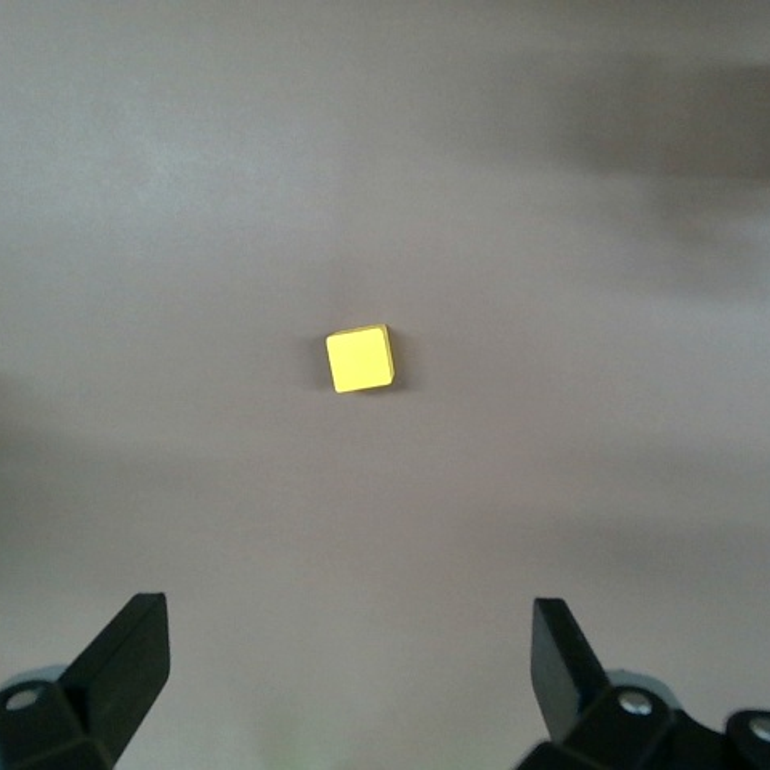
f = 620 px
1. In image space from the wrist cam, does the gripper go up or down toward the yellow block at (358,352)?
up
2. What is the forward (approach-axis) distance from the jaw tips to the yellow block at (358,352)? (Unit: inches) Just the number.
14.7
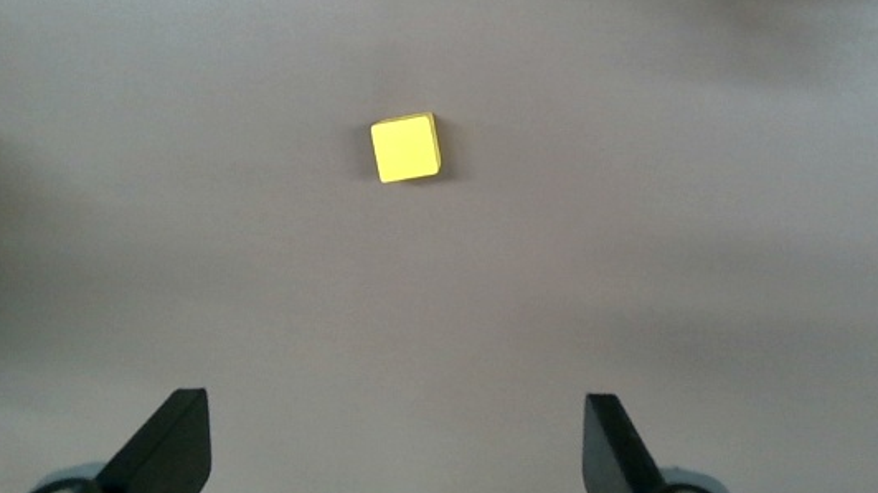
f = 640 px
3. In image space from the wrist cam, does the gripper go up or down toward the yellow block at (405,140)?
up
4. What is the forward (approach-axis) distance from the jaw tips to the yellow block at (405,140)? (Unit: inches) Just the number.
14.7
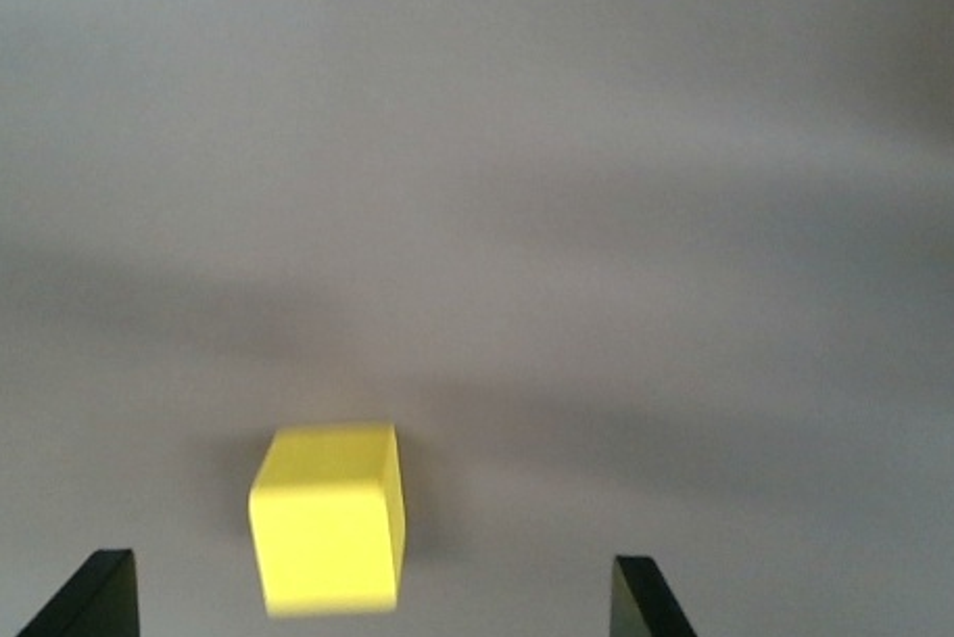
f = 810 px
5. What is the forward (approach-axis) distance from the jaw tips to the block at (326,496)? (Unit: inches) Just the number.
4.7
